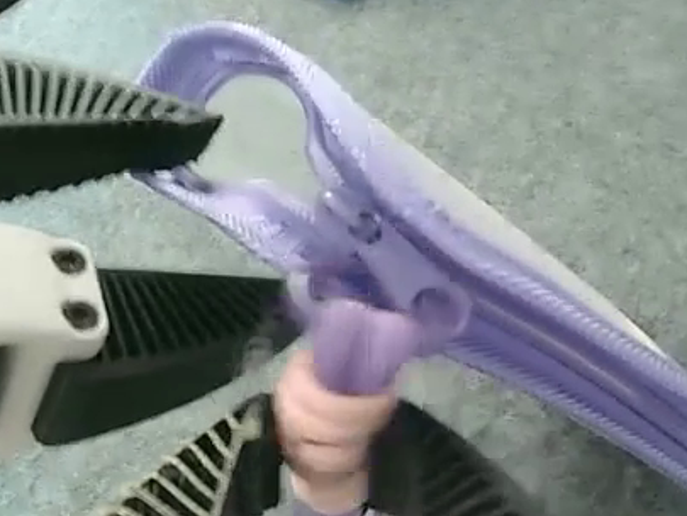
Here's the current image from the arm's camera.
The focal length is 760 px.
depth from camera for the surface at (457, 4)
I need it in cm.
47.6 cm
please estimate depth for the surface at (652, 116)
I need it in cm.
38.4 cm
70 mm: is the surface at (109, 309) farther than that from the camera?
Yep
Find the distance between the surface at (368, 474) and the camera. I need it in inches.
4.7 in
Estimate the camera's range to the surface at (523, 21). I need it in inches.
17.8 in
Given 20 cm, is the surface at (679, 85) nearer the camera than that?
Nope
